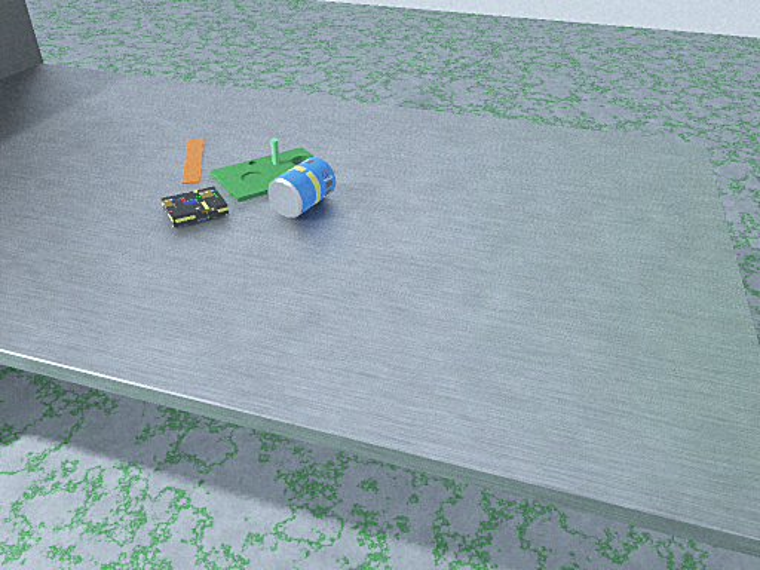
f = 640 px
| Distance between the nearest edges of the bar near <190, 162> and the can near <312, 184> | 186 millimeters |
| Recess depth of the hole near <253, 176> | 4 millimeters |
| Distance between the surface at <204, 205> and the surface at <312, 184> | 192 millimeters |
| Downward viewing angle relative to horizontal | 36 deg |
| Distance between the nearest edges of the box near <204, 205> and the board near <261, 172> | 26 millimeters |
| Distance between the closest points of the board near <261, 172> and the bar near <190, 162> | 19 millimeters |
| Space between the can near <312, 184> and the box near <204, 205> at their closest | 72 millimeters |
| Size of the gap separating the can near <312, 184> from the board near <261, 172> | 27 millimeters |
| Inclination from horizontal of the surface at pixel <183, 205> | 1 deg |
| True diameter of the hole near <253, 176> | 48 millimeters |
